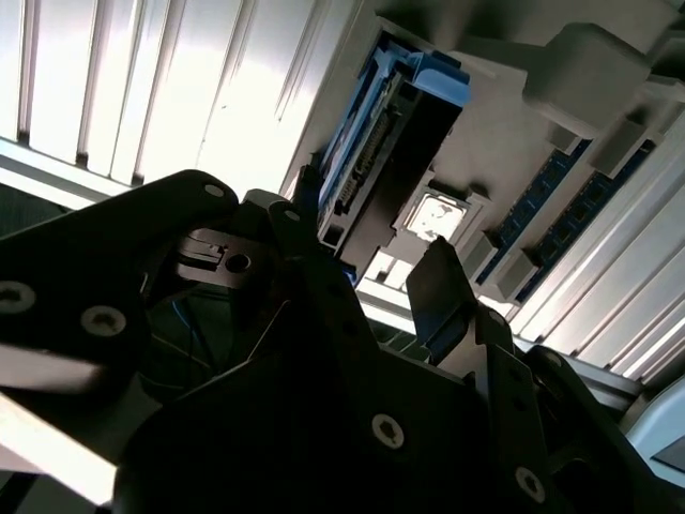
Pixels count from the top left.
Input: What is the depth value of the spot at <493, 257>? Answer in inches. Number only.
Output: 12.0
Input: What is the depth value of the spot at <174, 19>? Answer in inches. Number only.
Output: 10.0
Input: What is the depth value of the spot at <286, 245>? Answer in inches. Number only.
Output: 4.0
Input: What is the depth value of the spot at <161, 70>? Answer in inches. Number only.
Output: 10.6
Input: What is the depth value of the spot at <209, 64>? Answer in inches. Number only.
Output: 10.5
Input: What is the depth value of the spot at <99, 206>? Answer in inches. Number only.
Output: 3.3
